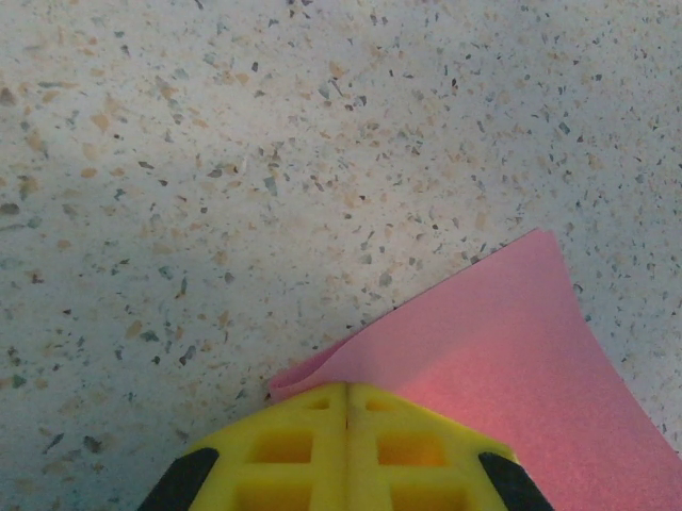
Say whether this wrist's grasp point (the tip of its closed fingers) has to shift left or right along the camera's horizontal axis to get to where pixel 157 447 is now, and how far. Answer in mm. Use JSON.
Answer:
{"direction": "left", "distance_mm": 37}

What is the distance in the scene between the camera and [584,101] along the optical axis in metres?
0.139

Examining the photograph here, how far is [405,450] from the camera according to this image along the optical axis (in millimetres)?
72

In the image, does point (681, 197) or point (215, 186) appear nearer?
point (215, 186)

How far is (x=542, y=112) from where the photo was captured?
0.131 metres

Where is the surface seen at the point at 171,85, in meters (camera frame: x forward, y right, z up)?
(0.086, -0.035, 0.035)

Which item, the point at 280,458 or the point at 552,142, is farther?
the point at 552,142

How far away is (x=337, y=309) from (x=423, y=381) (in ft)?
0.098

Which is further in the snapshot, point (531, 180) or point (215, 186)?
point (531, 180)

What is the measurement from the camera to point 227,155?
0.294 feet

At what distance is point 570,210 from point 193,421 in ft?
0.407

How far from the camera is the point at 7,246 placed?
73 mm

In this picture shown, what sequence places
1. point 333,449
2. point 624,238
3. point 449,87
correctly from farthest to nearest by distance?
point 624,238
point 449,87
point 333,449

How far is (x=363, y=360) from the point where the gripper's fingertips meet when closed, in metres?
0.011

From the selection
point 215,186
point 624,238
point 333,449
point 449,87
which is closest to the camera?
point 333,449

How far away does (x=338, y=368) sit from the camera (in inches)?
3.76

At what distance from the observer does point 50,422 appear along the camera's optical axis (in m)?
0.073

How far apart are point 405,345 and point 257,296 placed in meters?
0.039

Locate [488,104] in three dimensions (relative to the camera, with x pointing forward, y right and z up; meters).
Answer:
(0.121, 0.043, 0.044)

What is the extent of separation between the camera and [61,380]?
0.075 m

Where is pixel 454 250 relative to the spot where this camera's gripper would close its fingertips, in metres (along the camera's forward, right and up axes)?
(0.019, 0.029, 0.035)

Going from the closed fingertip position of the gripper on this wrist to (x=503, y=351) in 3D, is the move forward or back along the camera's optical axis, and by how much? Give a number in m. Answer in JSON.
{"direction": "forward", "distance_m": 0.023}

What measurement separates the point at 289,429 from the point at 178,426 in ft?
0.086

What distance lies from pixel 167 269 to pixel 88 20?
5.1 cm

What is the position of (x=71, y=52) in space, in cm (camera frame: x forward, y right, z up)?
(7.9, -5.2, 3.9)

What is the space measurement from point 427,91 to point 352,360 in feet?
0.243

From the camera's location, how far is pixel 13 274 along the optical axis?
0.239ft
